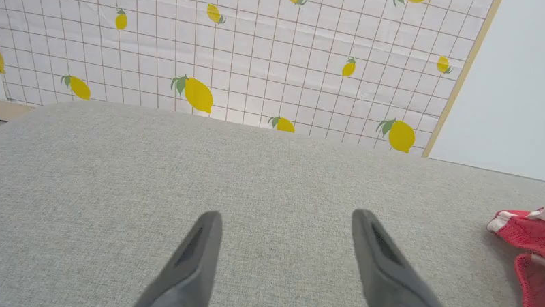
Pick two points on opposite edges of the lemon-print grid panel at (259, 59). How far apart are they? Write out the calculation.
Real span ≈ 124.0 cm
Endpoints: (4, 59), (471, 59)
Span in the image = 471 − 4 = 467 px
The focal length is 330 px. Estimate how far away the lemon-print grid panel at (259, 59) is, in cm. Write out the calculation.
Depth = focal length × real span / span in the image = 330 × 124.0 / 467 = 87.6 cm
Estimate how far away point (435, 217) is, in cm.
31.8
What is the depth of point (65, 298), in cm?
19.1
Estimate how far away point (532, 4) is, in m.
0.86
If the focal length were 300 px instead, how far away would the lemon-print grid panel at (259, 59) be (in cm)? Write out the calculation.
Depth = focal length × real span / span in the image = 300 × 124.0 / 467 = 79.7 cm
